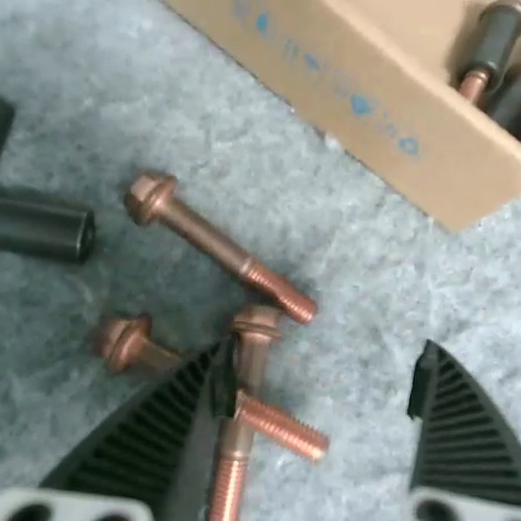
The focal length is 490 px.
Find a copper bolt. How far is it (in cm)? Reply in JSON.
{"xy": [151, 201], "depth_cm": 16.0}
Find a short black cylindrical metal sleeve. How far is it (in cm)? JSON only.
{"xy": [28, 227], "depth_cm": 14.8}
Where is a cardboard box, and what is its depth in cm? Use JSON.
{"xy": [364, 67], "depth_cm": 15.9}
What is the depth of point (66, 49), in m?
0.183
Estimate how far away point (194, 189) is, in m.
0.178
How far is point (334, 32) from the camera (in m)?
0.156
